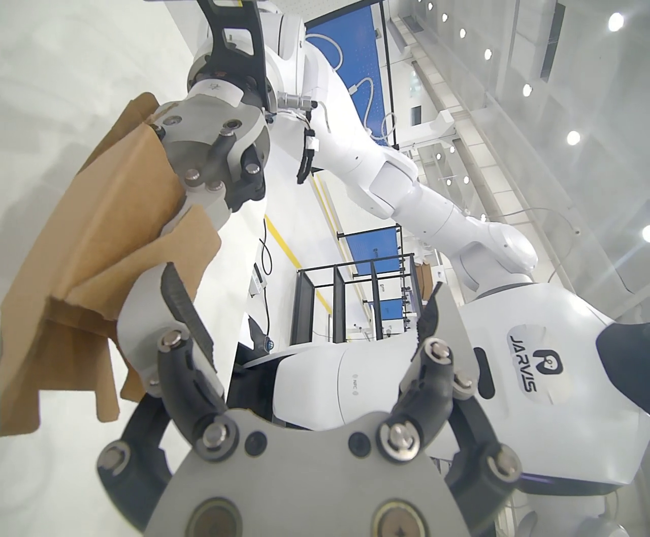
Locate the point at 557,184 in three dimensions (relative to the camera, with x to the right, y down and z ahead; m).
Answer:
(3.668, -1.305, 3.363)

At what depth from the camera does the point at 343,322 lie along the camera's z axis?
2.182 metres

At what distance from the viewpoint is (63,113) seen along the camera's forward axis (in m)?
0.219

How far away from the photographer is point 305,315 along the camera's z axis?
227.2 centimetres

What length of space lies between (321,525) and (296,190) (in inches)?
112.91

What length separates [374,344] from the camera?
0.523m

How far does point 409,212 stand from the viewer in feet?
1.470

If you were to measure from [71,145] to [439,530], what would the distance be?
1.214ft

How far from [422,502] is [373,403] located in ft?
1.448

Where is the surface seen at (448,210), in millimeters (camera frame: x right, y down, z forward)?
(264, -119, 459)

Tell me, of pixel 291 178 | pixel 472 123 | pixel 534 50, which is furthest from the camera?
pixel 472 123

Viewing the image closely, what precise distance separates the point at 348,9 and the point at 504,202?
13.172 ft

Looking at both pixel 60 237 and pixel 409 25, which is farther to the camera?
pixel 409 25

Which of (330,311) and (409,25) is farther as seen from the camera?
(409,25)

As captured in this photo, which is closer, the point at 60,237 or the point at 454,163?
the point at 60,237

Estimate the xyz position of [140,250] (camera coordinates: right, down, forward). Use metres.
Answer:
(-0.071, -0.009, 0.100)

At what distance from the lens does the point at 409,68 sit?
492.9 centimetres

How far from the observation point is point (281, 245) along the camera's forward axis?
2.143m

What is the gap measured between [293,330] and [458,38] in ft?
21.018

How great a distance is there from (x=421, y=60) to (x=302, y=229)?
208.79 inches

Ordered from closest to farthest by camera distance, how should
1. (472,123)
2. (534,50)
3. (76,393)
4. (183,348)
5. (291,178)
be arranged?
1. (183,348)
2. (76,393)
3. (291,178)
4. (534,50)
5. (472,123)

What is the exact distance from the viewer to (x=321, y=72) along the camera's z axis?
24.6cm

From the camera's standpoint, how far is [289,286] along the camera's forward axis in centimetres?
218.5
